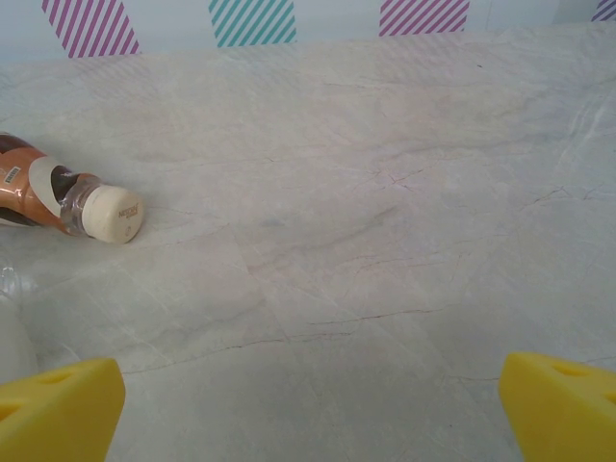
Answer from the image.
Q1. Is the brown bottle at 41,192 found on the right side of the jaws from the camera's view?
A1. nope

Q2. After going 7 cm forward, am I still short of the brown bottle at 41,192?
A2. yep

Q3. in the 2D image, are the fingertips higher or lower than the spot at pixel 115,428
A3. higher

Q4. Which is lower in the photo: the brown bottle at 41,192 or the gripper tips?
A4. the gripper tips

